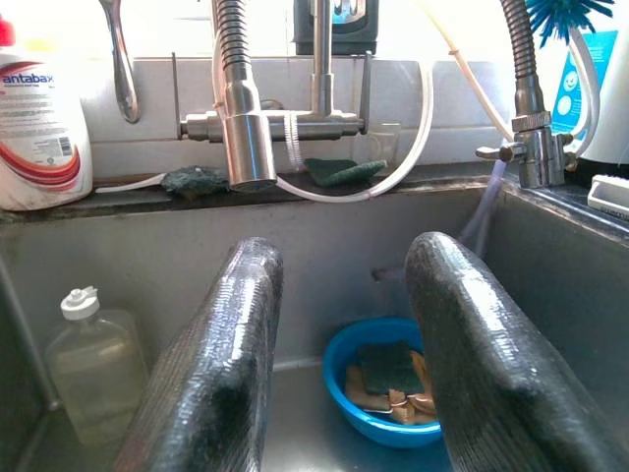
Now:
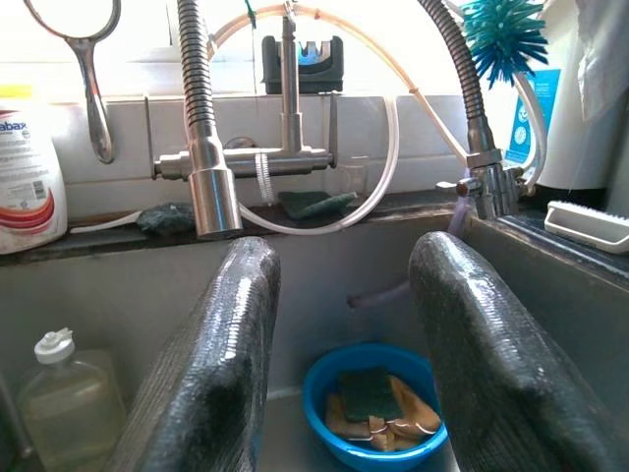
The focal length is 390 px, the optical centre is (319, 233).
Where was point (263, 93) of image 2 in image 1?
[293, 54]
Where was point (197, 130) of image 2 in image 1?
[231, 73]
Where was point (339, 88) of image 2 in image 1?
[373, 50]
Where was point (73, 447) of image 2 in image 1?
[97, 403]
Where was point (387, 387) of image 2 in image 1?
[409, 363]
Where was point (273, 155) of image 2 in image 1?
[303, 118]
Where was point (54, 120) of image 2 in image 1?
[80, 77]
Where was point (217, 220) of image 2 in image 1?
[251, 169]
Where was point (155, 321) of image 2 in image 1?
[178, 284]
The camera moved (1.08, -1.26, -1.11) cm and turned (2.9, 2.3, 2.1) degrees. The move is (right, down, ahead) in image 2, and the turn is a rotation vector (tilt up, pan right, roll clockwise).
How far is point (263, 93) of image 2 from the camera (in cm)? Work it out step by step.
Match in image 1: (293, 54)
Lens distortion: small
With the camera's turn undone = (293, 54) rotated by (-2.9, -2.3, -2.1) degrees = (272, 78)
Parallax in y = 78 - 93 = -15 px
Pixels from centre = 78 - 233 = -155 px
Depth = (focal length × move down - pixels from centre × move ahead) / parallax = (390 × (-1.26) - (-155) × (-1.11)) / (-15) = (-491.4 - 172.05) / (-15) = -663.45 / (-15) = 44.2 cm
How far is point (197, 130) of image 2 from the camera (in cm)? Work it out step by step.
Match in image 1: (231, 73)
Lens distortion: small
With the camera's turn undone = (231, 73) rotated by (-2.9, -2.3, -2.1) degrees = (211, 98)
Parallax in y = 98 - 130 = -32 px
Pixels from centre = 98 - 233 = -135 px
Depth = (focal length × move down - pixels from centre × move ahead) / parallax = (390 × (-1.26) - (-135) × (-1.11)) / (-32) = (-491.4 - 149.85) / (-32) = -641.25 / (-32) = 20.0 cm
